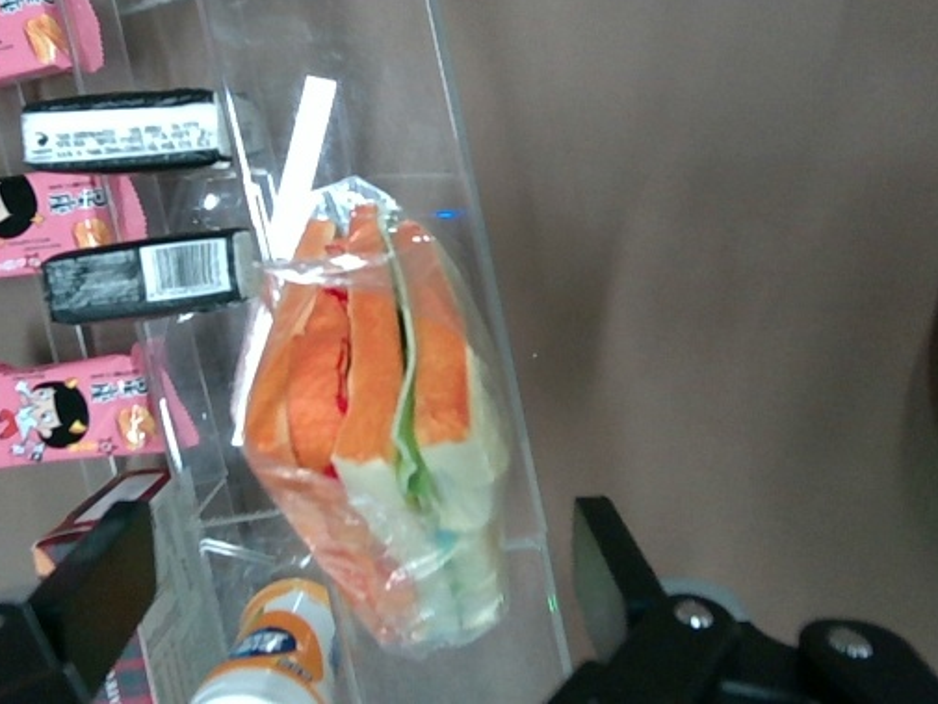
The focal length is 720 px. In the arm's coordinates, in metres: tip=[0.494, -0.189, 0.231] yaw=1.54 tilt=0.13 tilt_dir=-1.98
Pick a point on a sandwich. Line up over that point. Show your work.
Sandwich: at (368, 433)
Going straight down, the gripper lands at: (370, 505)
Gap right in the picture ≈ 0.001 m
Gap up in the picture ≈ 0.020 m
Picture right, in the arm's axes = (cos(yaw), sin(yaw)) = (cos(1.54), sin(1.54)) = (0.031, 1.000)
Picture up, in the arm's axes = (-sin(yaw), cos(yaw)) = (-1.000, 0.031)
Move = gap right · picture right + gap up · picture up = 0.001 · (0.031, 1.000) + 0.020 · (-1.000, 0.031) = (-0.020, 0.002) m
Target = tip + move = (0.494, -0.189) + (-0.020, 0.002) = (0.474, -0.187) m
Length of the move = √((-0.020)² + 0.002²) = 0.02010 m
Lined up to begin with (within 0.02 m)? 0.02010 ≥ 0.02, so no
